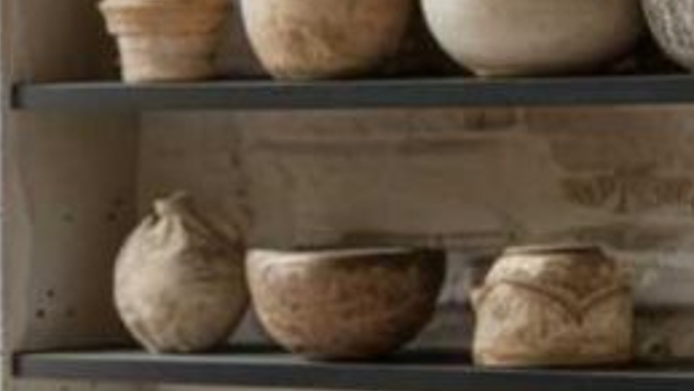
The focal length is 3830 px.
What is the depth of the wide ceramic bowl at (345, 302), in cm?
575.4
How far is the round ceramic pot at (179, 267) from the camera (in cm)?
600.4
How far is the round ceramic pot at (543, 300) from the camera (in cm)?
557.4
